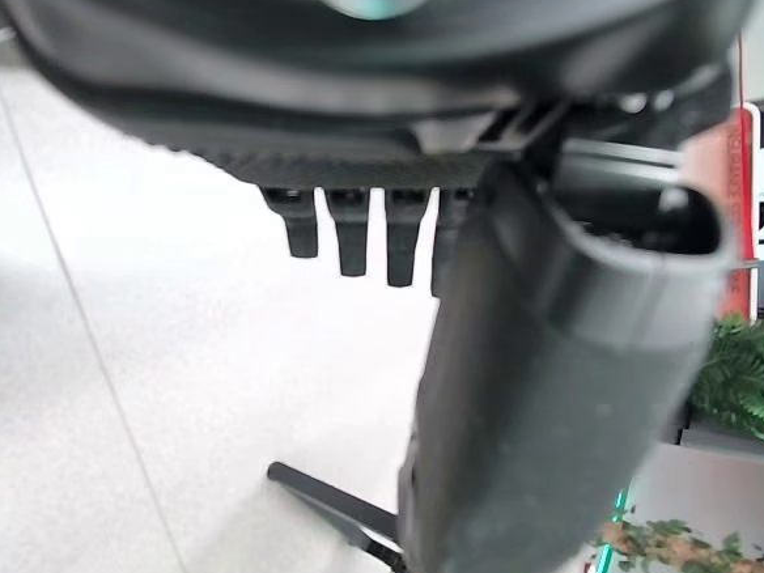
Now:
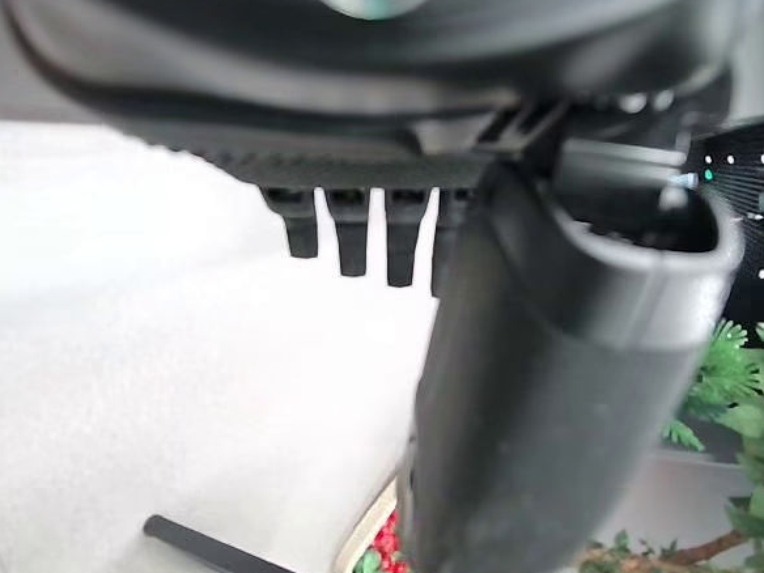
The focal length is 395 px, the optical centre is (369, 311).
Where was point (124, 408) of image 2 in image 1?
[252, 360]
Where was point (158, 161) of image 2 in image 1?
hidden
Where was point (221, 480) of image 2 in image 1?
[329, 436]
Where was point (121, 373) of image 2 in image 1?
[249, 327]
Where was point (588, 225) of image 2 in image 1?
on the gripper
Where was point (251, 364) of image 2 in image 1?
[356, 327]
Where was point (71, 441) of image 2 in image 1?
[210, 386]
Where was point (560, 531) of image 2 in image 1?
on the gripper
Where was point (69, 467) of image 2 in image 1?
[209, 410]
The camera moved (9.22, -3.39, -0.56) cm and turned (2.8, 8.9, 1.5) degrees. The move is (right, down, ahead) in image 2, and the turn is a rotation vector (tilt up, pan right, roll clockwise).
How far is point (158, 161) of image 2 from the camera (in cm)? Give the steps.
Same point in image 1: hidden, so can't triangulate
Depth by eye ≈ 70.9 cm
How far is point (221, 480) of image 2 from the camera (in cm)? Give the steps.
Same point in image 1: (329, 436)
Lens distortion: small
Without the rotation = (329, 436) rotated by (-2.8, -8.9, -1.5) degrees = (268, 463)
Disparity in x = 268 − 221 = 47 px
Pixels from centre = 268 − 369 = -101 px
Depth = (focal length × move right − pixels from centre × move ahead) ÷ disparity = (395 × 9.22 − (-101) × (-0.56)) ÷ 47 = (3641.9 − 56.56) ÷ 47 = 3585.34 ÷ 47 = 76.3 cm
